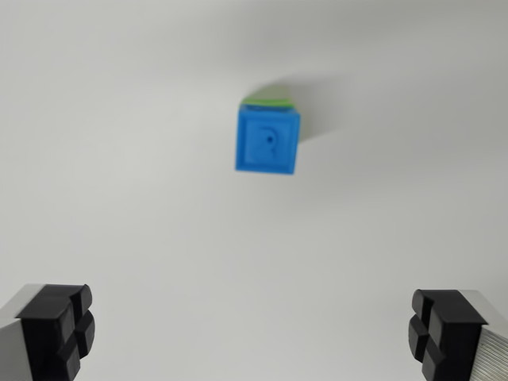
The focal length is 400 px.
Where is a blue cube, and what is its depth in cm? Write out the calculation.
Pixel: (268, 130)
Opposite edges: (238, 137), (298, 141)
Size in the image = √((298 - 238)² + (141 - 137)²) = 60 px
True size ≈ 5.3 cm
Depth = focal length × true size / size in the image = 400 × 5.3 / 60 = 35.3 cm
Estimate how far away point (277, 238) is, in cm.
49.1
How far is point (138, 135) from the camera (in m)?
0.457
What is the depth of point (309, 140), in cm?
45.6
